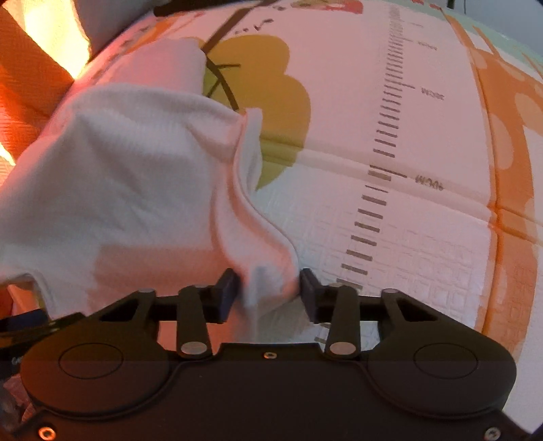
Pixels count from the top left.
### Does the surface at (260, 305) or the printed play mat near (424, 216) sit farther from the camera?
The printed play mat near (424, 216) is deeper.

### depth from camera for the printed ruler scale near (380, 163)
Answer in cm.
Looks like 19.4 cm.

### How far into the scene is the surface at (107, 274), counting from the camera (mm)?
It's roughly 157 mm from the lens.

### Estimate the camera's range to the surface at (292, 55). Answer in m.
I'd say 0.260 m.

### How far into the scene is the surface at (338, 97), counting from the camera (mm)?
225 mm from the camera.

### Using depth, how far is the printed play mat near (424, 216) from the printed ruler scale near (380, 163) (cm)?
Just about 5.8 cm.

